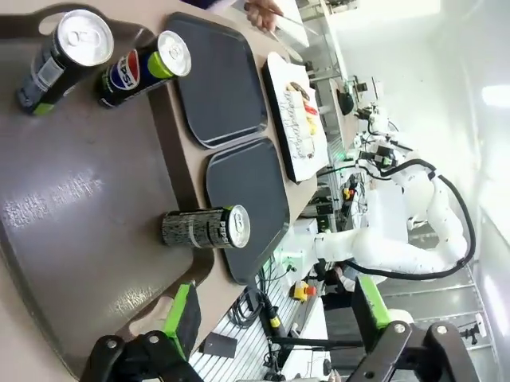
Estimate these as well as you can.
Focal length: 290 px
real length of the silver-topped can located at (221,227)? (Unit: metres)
0.118 m
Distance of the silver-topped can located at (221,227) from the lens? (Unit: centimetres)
33.0 cm
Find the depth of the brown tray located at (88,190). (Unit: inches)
11.4 in
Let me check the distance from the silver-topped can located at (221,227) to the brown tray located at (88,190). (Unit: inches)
6.4 in
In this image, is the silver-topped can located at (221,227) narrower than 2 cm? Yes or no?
no
